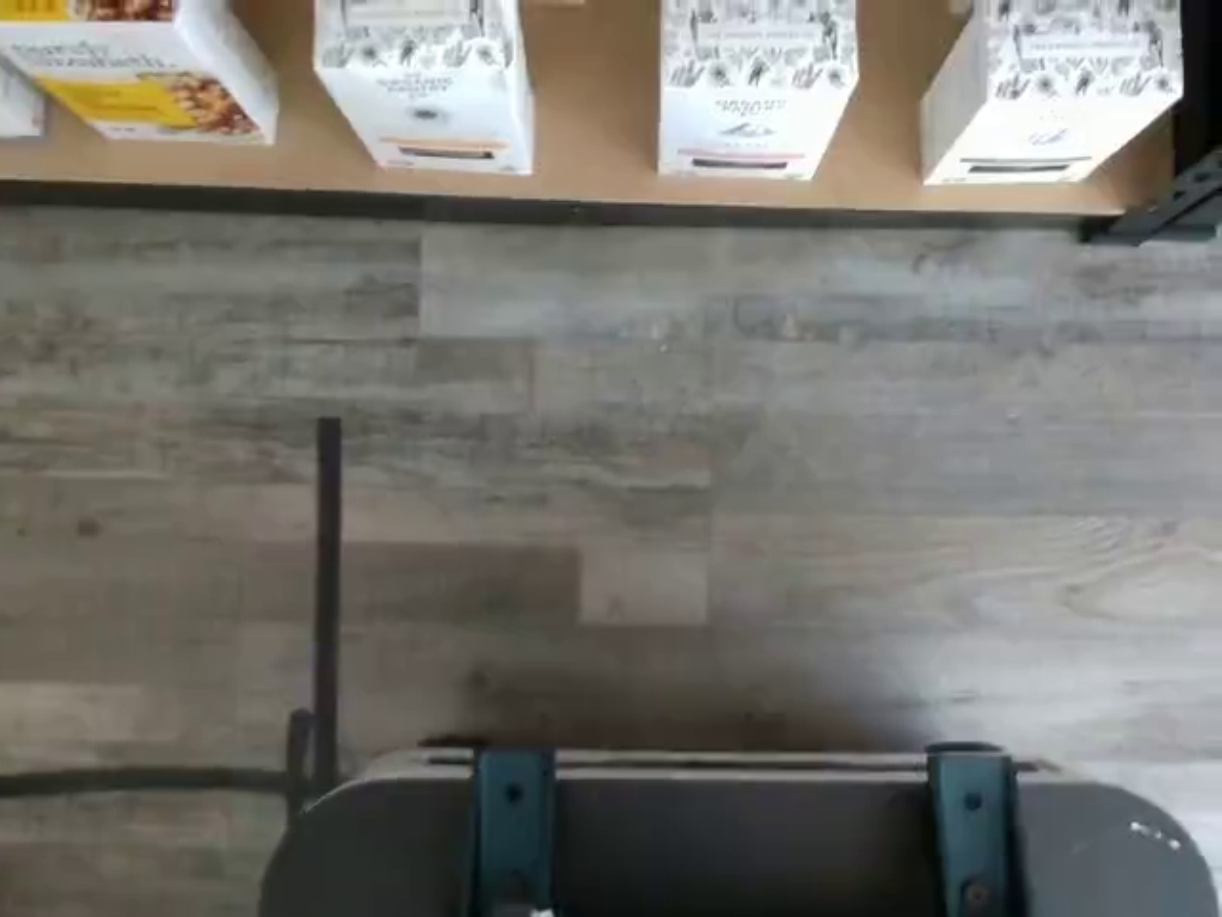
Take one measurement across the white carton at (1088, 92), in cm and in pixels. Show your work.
True size ≈ 17.9 cm
Endpoints: (928, 92), (1180, 92)
Apparent size = 1180 - 928 = 252 px
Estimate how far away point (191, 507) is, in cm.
95.4
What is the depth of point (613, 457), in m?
0.950
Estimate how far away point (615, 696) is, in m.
0.936
